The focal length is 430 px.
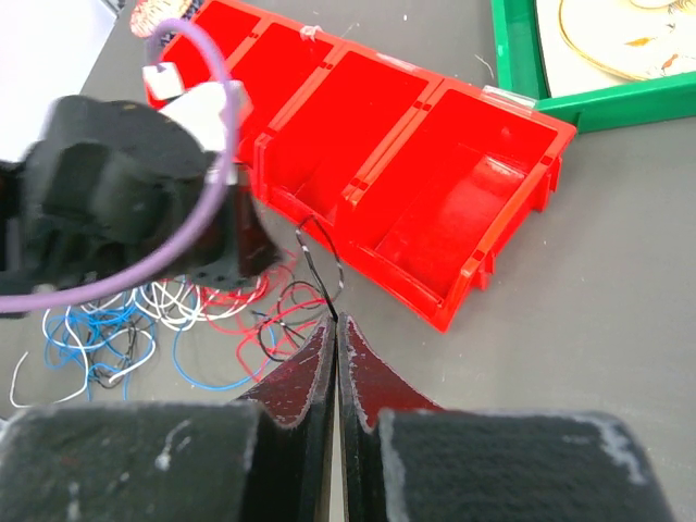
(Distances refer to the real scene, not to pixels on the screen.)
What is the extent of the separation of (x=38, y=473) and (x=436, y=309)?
1.054 feet

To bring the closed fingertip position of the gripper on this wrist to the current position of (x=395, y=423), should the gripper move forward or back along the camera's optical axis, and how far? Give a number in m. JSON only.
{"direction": "back", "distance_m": 0.116}

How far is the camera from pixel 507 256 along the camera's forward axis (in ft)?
1.24

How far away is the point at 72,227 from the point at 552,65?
0.42 m

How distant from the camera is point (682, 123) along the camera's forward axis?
0.36 meters

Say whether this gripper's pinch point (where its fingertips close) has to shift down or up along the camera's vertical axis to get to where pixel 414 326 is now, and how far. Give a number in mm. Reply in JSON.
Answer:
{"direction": "down", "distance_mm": 36}

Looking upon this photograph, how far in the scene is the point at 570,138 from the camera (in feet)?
1.03

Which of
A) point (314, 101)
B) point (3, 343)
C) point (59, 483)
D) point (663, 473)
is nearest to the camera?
point (59, 483)

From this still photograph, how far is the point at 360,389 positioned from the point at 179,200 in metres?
0.17

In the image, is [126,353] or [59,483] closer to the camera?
[59,483]

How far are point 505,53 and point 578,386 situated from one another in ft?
0.95

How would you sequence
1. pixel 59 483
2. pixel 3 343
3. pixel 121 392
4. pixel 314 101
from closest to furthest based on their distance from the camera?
pixel 59 483, pixel 314 101, pixel 121 392, pixel 3 343

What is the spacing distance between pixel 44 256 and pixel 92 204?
39 mm

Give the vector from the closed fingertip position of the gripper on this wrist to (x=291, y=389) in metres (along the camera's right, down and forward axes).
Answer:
(-0.007, 0.004, -0.066)

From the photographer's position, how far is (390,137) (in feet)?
1.20

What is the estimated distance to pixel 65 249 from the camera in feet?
0.72

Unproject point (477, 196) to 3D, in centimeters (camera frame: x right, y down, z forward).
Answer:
(12.3, -6.5, 40.4)

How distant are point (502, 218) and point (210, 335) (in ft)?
1.04

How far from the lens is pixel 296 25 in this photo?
0.46 meters

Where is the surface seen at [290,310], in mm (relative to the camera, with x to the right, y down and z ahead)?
(-58, 46, 432)

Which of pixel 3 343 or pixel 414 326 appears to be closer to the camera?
pixel 414 326

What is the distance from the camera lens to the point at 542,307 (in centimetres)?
35.2

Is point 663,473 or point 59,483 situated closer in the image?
point 59,483

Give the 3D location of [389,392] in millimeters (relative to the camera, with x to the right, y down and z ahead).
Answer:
(8, 24, 82)

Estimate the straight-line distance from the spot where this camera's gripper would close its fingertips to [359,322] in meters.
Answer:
0.26

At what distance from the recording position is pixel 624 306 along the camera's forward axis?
1.087 feet

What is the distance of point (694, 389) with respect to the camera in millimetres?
298
